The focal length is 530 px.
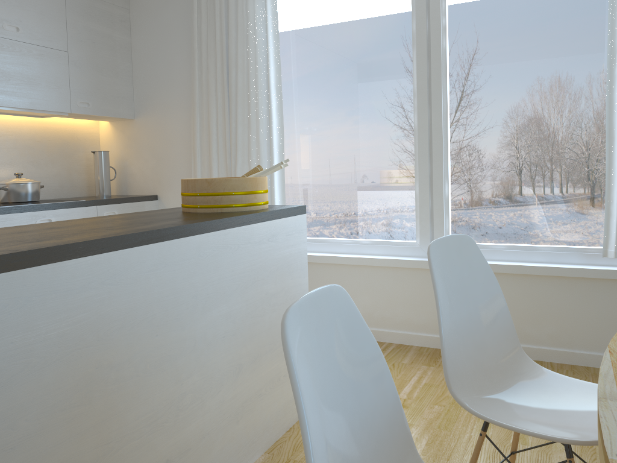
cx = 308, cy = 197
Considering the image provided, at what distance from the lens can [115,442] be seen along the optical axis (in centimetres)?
142

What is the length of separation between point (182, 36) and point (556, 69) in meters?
2.57

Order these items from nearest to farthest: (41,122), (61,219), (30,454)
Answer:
(30,454) → (61,219) → (41,122)

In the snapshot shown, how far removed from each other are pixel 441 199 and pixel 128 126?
8.29ft

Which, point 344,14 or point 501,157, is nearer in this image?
point 501,157

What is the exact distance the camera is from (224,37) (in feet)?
12.2

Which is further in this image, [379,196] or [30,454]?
[379,196]

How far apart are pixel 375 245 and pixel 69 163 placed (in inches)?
96.4

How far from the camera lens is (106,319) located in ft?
4.57

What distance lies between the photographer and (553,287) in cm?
296

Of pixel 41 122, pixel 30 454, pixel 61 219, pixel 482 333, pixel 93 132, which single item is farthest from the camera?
pixel 93 132

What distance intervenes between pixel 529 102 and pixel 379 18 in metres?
1.06

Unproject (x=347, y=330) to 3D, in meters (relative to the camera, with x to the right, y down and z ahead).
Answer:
(0.07, 0.25, 1.01)

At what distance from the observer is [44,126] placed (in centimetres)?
393

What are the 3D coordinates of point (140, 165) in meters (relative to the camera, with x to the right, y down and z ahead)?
(-1.33, -0.26, 4.22)

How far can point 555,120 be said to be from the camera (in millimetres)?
2986

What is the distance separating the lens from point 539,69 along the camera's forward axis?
3005 millimetres

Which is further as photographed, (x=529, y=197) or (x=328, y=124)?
(x=328, y=124)

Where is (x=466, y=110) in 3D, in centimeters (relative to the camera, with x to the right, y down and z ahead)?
(94, -53, 319)

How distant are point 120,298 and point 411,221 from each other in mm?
2268

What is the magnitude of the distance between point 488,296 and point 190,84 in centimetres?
294

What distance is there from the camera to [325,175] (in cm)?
363

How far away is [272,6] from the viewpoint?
3.58m
